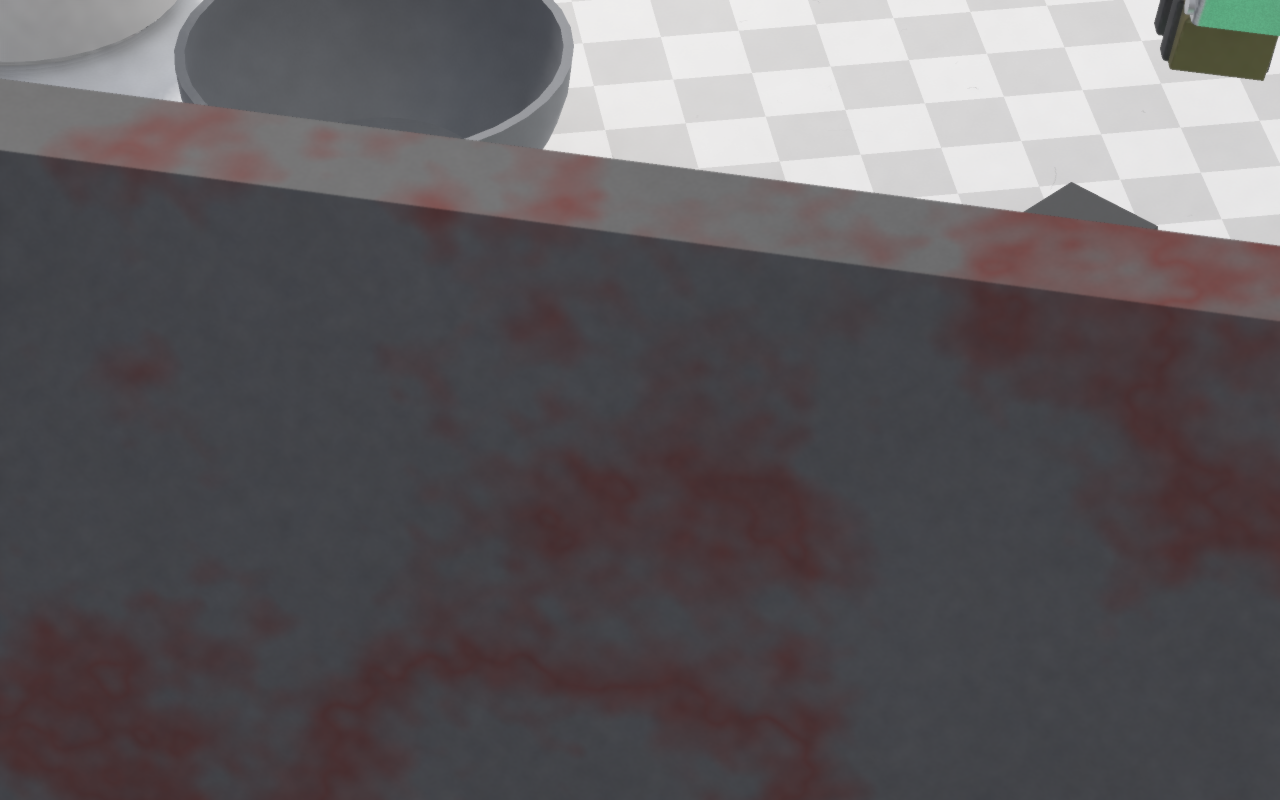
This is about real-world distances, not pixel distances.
range pixel <968, 557> to pixel <877, 78>: 65 centimetres
pixel <187, 598> camera distance: 76 centimetres
camera-to-pixel <360, 87> distance: 132 centimetres
